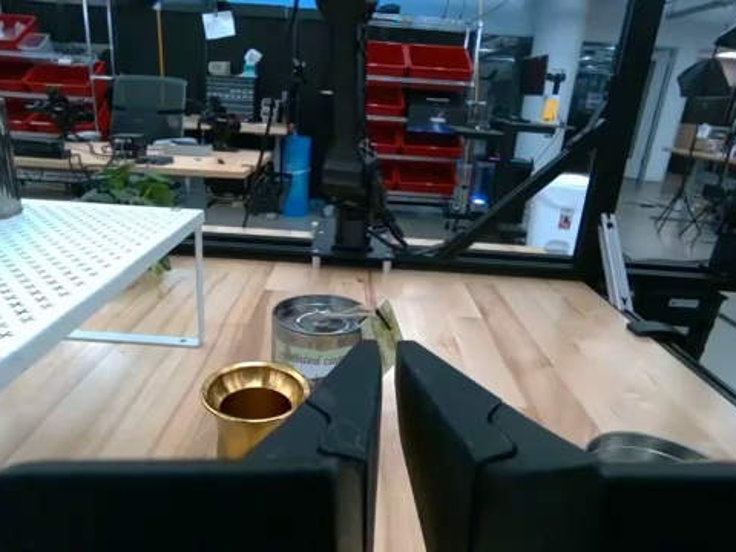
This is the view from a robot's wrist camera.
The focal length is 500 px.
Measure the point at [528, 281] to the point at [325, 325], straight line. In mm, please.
roughly 484 millimeters
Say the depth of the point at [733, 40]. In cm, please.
roughly 389.8 centimeters
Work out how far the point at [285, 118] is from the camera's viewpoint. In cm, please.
roughly 451.5 centimeters
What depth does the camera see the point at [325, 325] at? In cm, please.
roughly 35.6 centimeters
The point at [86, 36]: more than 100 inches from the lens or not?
yes
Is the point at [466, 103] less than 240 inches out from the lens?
yes
